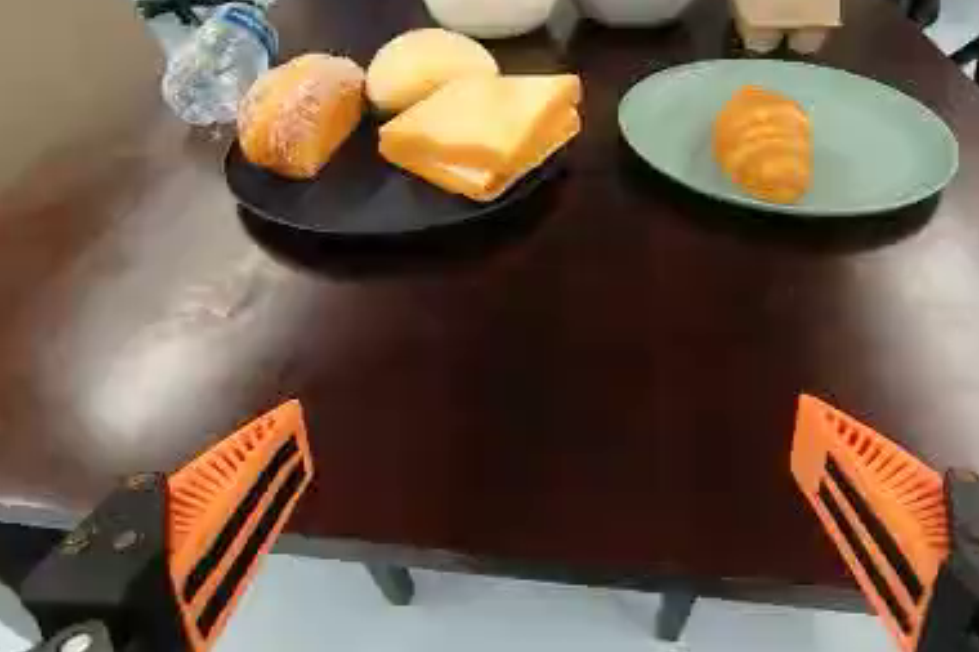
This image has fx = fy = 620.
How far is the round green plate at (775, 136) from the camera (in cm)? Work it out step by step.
True size ≈ 25.1 cm
Edges: (618, 121), (956, 154)
Apparent size = √((956 - 618)² + (154 - 121)²) = 340 px
Distance = focal length × true size / apparent size = 620 × 25.1 / 340 = 45.8 cm
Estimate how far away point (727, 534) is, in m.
0.245
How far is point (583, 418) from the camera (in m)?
0.288
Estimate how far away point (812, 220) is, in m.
0.410
